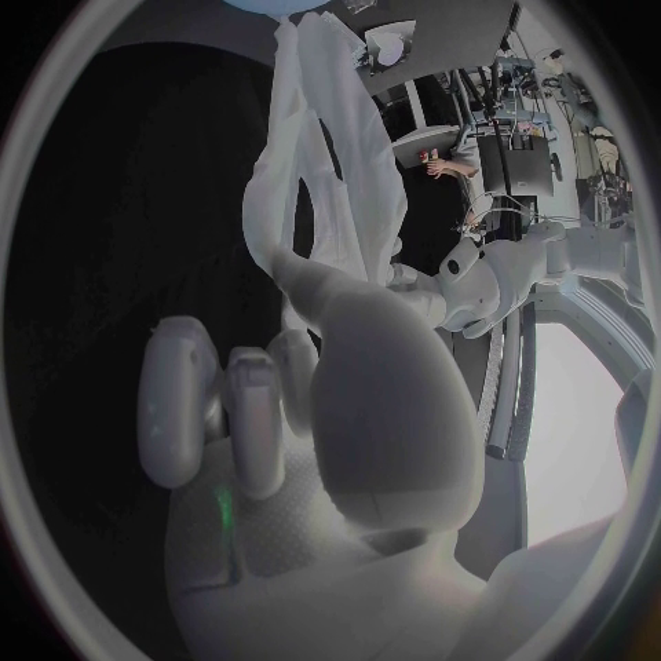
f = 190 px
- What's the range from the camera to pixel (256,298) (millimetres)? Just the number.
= 593
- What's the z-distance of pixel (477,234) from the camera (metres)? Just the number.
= 1.400
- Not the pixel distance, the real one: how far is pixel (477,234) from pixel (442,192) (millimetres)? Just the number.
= 596
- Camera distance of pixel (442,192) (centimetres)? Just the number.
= 166.6
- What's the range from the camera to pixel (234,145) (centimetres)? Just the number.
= 47.1
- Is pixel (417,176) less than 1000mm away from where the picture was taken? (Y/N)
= N
